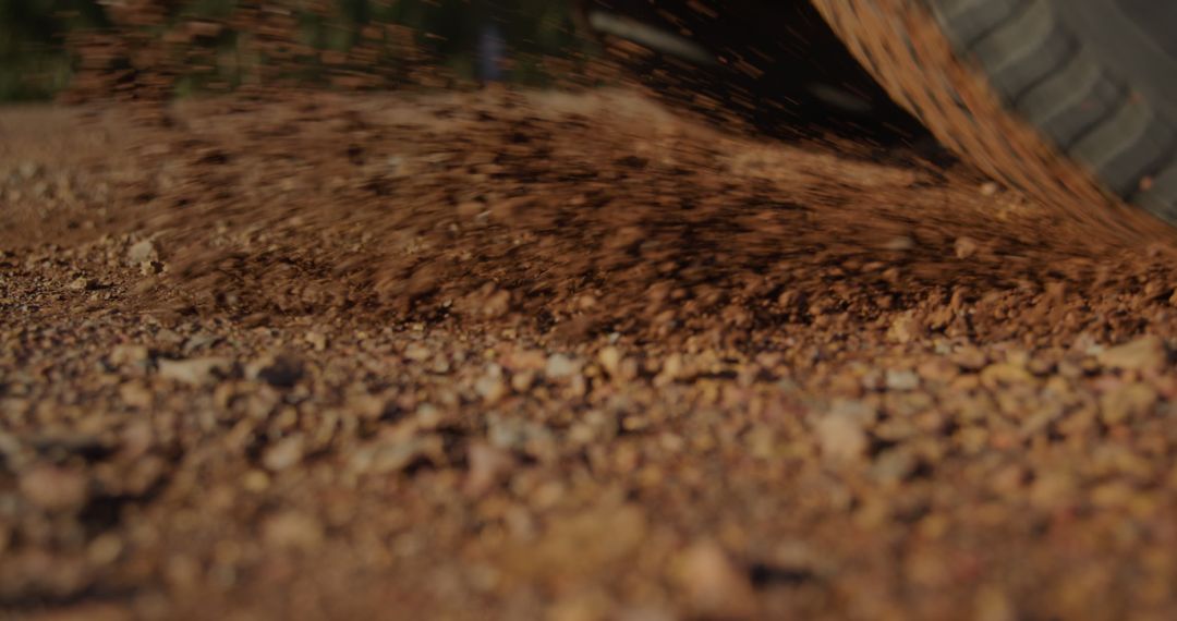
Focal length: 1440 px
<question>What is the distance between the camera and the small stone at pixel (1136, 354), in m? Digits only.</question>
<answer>0.747</answer>
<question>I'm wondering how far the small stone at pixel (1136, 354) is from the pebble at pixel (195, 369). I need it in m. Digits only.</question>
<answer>0.481</answer>
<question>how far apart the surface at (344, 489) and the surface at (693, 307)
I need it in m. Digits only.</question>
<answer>0.301</answer>
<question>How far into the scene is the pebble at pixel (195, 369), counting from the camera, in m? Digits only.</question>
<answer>0.728</answer>
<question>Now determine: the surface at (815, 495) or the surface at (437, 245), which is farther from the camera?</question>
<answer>surface at (437, 245)</answer>
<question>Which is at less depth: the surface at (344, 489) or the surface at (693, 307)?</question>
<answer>surface at (344, 489)</answer>
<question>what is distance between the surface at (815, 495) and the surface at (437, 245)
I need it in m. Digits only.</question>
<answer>0.417</answer>
